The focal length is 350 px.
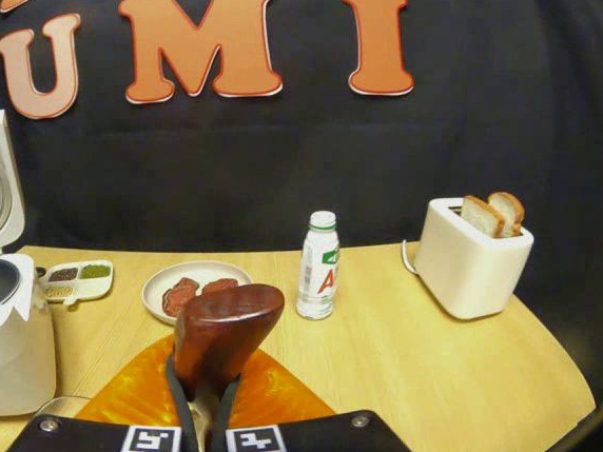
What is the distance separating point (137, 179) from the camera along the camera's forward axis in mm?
707

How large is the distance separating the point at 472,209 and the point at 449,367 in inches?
10.60

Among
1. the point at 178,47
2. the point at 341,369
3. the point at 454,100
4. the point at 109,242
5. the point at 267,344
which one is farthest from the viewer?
the point at 109,242

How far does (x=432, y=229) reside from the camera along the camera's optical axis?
590 millimetres

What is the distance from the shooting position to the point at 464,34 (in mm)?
618

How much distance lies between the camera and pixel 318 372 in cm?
42.2

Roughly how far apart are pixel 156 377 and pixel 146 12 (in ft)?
2.486

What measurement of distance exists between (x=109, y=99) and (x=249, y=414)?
760mm

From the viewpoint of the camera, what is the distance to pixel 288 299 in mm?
588

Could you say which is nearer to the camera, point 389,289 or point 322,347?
point 322,347

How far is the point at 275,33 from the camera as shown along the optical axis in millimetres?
588

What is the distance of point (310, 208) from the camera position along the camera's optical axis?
776mm

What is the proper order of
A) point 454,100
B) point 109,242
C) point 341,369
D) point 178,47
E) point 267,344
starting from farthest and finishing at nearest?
point 109,242 → point 454,100 → point 178,47 → point 267,344 → point 341,369

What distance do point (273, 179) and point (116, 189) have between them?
37.7cm

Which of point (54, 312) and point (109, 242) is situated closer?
point (54, 312)

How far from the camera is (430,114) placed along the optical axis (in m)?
0.700

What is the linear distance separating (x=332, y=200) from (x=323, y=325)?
1.145 feet

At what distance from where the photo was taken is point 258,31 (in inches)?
22.91

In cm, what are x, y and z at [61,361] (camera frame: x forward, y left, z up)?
(37.3, 32.8, -24.9)

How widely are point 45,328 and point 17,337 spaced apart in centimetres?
12.7

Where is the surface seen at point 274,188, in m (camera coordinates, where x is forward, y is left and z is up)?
(0.747, 0.059, 0.095)

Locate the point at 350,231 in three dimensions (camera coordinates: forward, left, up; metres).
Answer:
(0.814, -0.119, -0.016)
